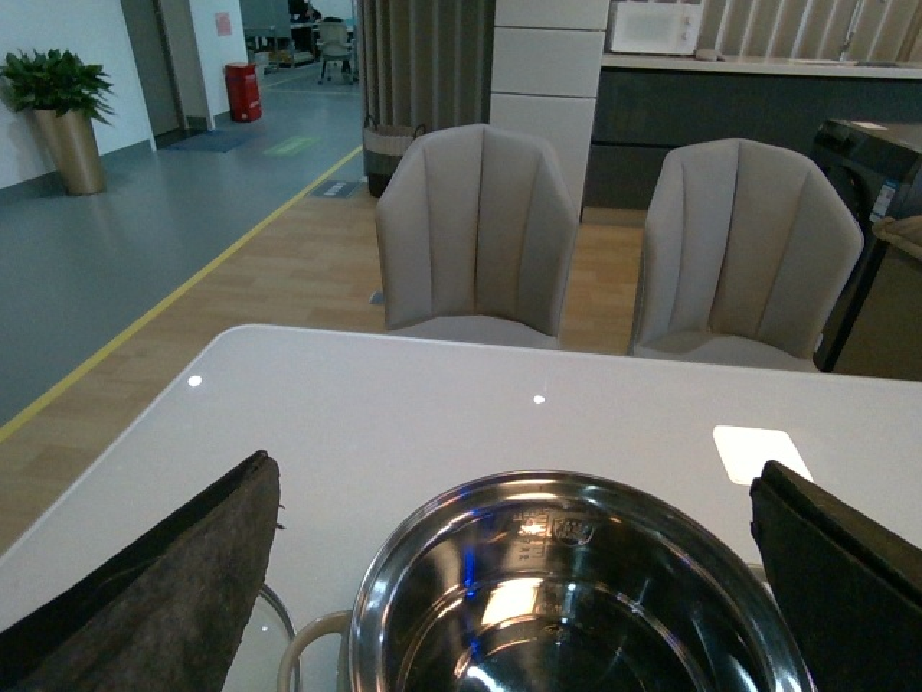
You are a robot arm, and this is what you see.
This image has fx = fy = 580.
the pot at 529,580 L/R: Right
the pot at 529,580 up/down offset (gripper frame): Down by 268 millimetres
the pot at 529,580 z-depth: 400 millimetres
